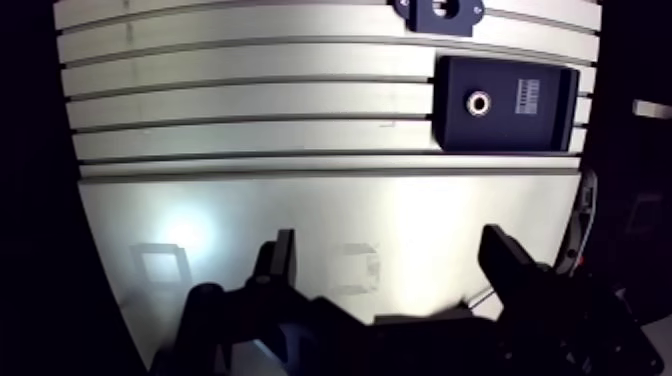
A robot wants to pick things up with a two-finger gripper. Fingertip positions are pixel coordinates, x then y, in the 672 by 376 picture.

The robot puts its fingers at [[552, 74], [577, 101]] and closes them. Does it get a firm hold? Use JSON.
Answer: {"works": false, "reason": "off_balance"}

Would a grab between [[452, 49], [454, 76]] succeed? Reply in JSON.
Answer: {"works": false, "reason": "off_balance"}

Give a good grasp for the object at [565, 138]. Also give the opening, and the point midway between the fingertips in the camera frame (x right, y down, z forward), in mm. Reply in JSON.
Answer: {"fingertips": [[501, 160], [504, 139]], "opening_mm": 31, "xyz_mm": [259, -59, 503]}

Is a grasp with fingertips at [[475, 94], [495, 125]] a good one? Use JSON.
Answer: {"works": false, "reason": "finger_hits_object"}

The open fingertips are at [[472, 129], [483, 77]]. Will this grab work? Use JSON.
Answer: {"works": true}

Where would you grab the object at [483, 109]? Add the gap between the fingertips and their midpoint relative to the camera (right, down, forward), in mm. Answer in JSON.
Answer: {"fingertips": [[468, 122], [485, 84]], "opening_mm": 57, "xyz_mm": [208, -119, 475]}

